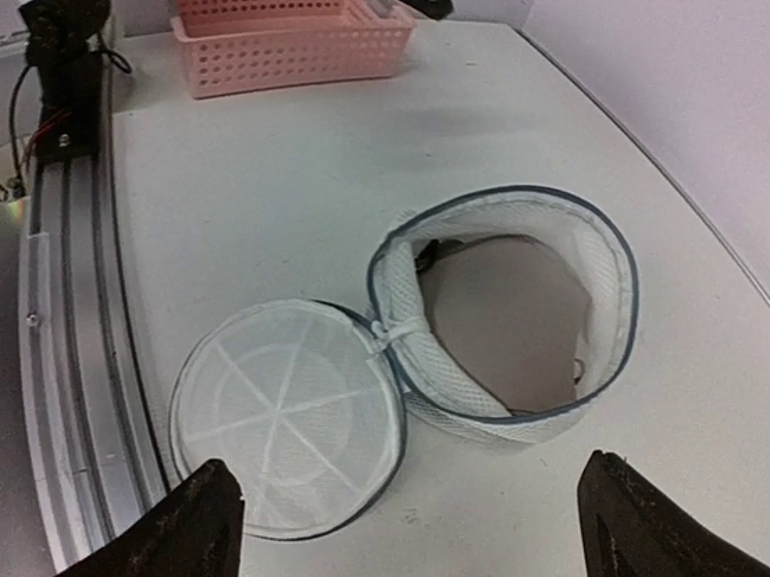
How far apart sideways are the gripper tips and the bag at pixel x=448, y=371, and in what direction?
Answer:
2.2 cm right
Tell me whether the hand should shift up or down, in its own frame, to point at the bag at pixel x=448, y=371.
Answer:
down
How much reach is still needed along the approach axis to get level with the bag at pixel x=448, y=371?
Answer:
14.9 cm
